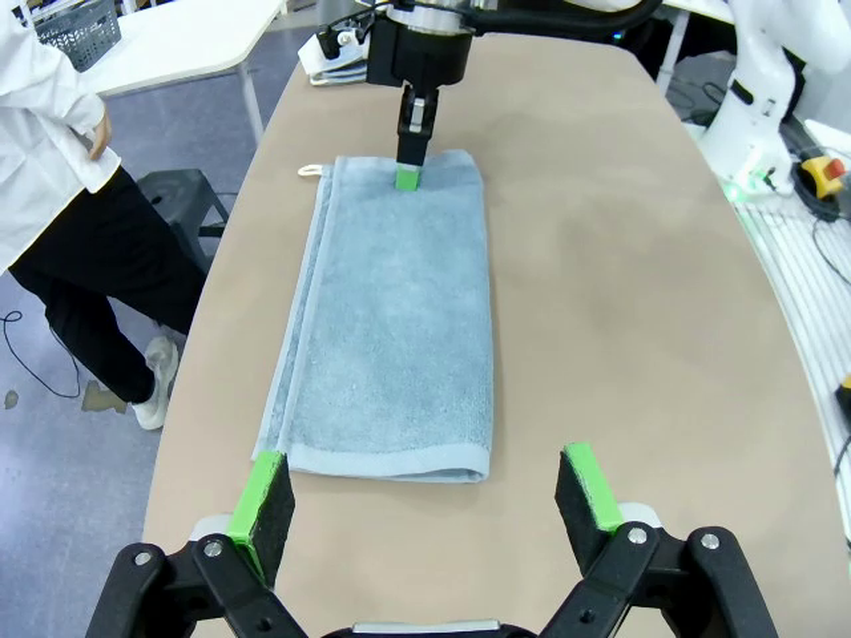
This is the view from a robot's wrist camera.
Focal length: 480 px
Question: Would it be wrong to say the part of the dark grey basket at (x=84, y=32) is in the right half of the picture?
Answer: yes

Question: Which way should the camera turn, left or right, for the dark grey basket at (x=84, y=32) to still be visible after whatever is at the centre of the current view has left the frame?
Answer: left

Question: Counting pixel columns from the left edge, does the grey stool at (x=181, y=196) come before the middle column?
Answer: yes

